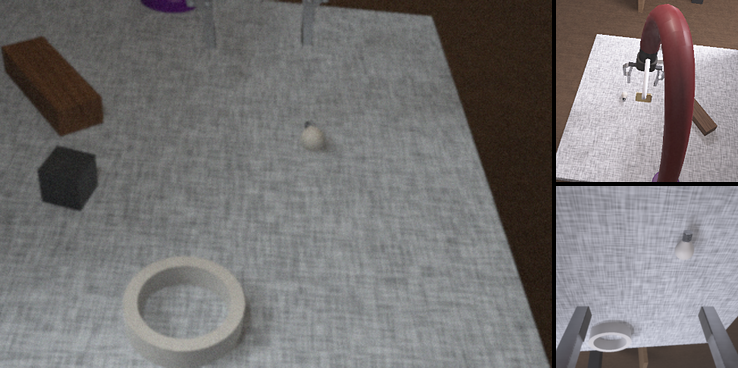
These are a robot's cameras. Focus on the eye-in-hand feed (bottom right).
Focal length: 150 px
[request] What's the z-distance of the bulb at (685, 246) from the camera? Report lengths in cm.
[reply] 20.0 centimeters
[request] For this image, determine the depth of point (711, 239). Report lengths in cm.
[reply] 22.4 centimeters
[request] How much distance separates the camera from point (590, 268)? Report lengths in cm.
[reply] 23.1 centimeters
[request] Pick the farther one: point (680, 280) or point (737, 237).
[reply] point (680, 280)
[request] Less than 10 centimeters between the lens and point (584, 225)?
[reply] no
